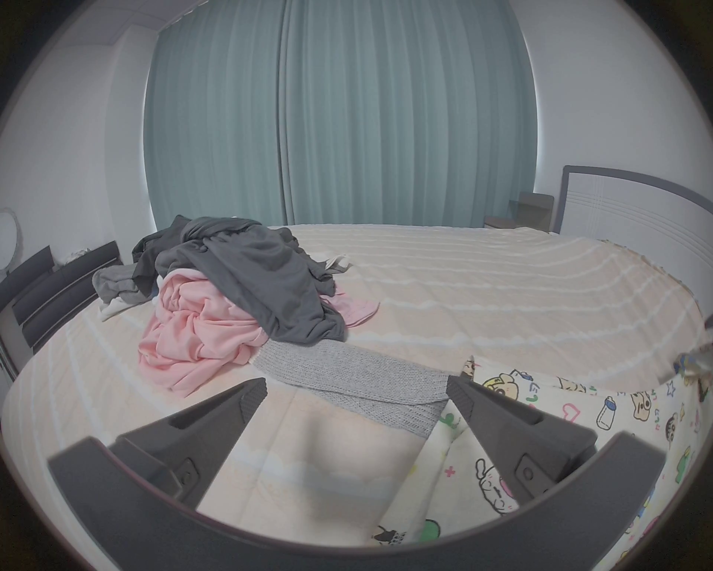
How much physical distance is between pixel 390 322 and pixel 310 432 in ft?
0.53

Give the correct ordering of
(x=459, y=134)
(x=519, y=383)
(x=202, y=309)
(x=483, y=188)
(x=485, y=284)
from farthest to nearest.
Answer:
1. (x=483, y=188)
2. (x=459, y=134)
3. (x=485, y=284)
4. (x=202, y=309)
5. (x=519, y=383)

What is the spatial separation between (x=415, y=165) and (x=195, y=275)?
1.24 metres

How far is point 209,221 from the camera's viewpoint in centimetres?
21.6

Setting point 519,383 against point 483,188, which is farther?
point 483,188

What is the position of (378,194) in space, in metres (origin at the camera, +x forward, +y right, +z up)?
(1.123, 0.139, 0.566)

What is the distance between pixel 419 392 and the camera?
0.478 feet

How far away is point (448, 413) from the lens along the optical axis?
12.0 cm

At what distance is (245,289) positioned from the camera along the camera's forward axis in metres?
0.19

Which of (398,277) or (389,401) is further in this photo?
(398,277)

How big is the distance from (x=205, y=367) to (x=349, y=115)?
133.9 cm

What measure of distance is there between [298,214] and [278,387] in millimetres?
1251

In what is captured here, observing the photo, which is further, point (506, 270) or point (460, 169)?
point (460, 169)

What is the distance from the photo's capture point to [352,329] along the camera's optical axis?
240mm

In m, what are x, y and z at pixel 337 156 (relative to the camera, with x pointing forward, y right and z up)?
(1.039, -0.113, 0.789)

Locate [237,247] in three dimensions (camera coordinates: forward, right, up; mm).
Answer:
(213, -146, 47)

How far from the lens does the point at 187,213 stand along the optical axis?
1.31m

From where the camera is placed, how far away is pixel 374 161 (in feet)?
3.39

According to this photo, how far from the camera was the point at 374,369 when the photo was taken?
0.17m

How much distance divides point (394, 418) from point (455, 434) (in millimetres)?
48

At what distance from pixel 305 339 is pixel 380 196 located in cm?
113.5

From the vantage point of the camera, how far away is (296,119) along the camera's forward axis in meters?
0.94

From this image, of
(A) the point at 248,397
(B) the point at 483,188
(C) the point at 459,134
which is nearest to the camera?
(A) the point at 248,397
